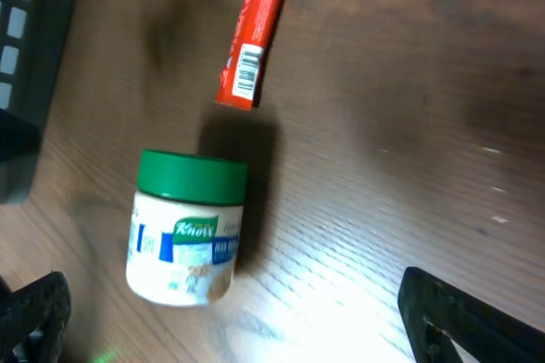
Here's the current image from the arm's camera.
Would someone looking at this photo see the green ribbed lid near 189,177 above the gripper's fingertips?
Yes

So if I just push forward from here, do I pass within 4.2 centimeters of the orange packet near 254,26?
No

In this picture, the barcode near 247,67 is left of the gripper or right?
Right

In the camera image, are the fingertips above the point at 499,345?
Yes

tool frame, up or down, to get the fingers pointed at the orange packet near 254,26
Up

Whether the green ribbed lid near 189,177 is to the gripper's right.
No

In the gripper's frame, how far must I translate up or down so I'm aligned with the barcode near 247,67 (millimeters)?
Up by 50 millimeters

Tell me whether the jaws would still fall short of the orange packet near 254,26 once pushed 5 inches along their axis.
Yes

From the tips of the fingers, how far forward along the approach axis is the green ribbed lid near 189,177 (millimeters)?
85 millimeters

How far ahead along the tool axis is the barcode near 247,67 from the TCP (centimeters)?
14.8 centimeters

